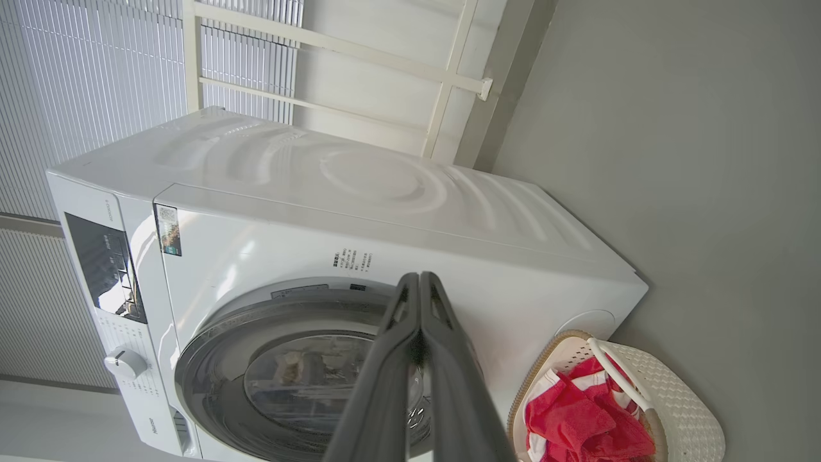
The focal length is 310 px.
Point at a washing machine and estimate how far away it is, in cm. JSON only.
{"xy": [252, 225], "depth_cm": 37.2}
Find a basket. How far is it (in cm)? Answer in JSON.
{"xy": [680, 422], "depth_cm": 32.5}
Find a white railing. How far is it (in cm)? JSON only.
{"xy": [252, 23], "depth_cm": 95.1}
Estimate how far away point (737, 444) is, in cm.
33.4
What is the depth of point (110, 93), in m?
1.07
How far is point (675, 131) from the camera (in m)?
0.49
